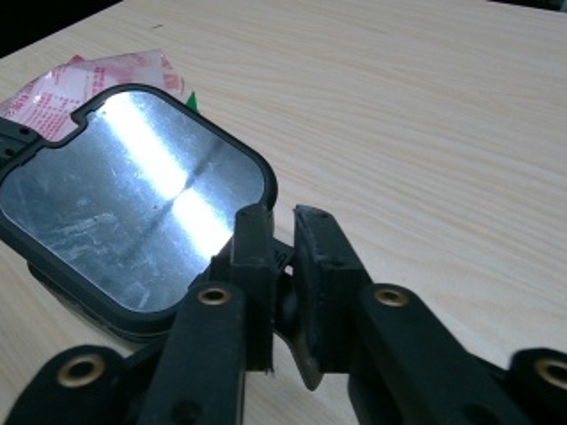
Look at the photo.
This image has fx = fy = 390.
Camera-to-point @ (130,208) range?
12.3 centimeters

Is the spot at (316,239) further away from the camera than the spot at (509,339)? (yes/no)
no

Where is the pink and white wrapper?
It is on the table, just behind the black-framed shiny panel.

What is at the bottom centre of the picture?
A black two-fingered gripper.

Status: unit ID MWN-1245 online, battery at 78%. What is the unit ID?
The unit ID is MWN-1245.

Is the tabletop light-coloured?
Yes, it's pale wood grain.

